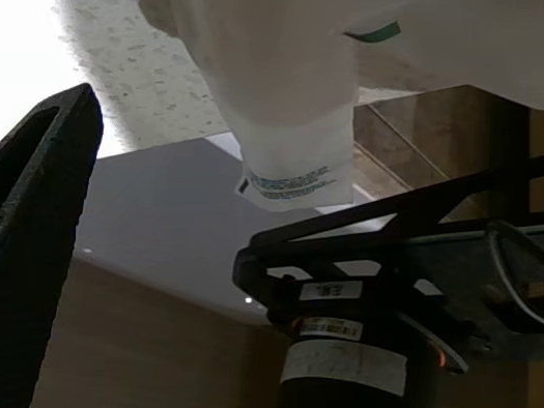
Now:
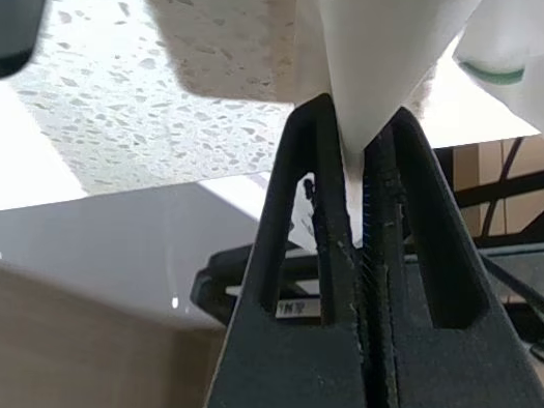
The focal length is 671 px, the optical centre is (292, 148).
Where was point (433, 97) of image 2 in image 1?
hidden
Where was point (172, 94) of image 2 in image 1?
[148, 36]
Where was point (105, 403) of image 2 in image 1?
[181, 397]
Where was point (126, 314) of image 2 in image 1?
[204, 310]
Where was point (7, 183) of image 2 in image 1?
hidden
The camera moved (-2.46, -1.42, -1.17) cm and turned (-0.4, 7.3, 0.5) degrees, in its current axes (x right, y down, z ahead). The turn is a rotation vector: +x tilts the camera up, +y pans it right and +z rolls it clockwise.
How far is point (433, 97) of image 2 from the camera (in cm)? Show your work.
In image 1: hidden, so can't triangulate
Depth ≈ 15.6 cm
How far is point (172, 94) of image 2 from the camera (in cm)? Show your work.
In image 1: (148, 36)
Lens distortion: small
With the camera's turn undone = (148, 36) rotated by (0.4, -7.3, -0.5) degrees = (54, 29)
Disparity in x = 54 − 172 = -118 px
Pixels from centre = 54 − 292 = -238 px
Depth = (focal length × move right − pixels from centre × move ahead) / disparity = (671 × (-2.46) − (-238) × (-1.17)) / (-118) = (-1650.66 − 278.46) / (-118) = -1929.12 / (-118) = 16.3 cm
